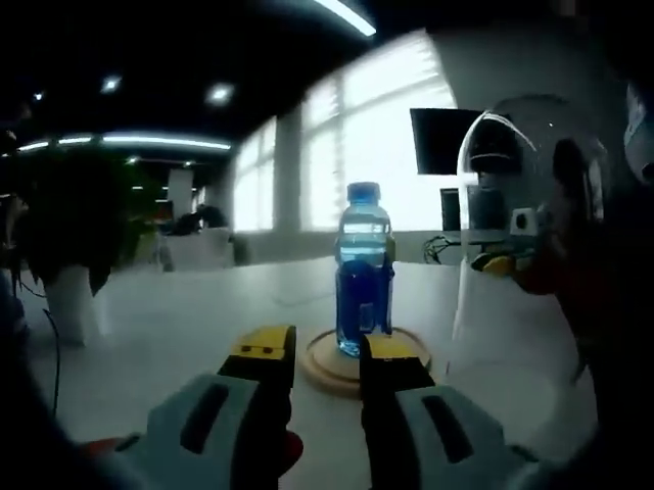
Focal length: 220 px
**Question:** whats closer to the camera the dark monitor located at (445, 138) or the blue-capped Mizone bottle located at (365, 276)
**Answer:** The blue-capped Mizone bottle, it seems.

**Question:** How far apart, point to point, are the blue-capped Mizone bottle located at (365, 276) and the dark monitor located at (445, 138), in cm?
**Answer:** Straight line: 104.3 cm.

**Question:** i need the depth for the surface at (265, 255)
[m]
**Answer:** Roughly 3.133 m.

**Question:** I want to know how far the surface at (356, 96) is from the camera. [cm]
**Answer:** About 180.6 cm.

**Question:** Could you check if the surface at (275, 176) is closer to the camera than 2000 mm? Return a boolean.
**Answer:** false

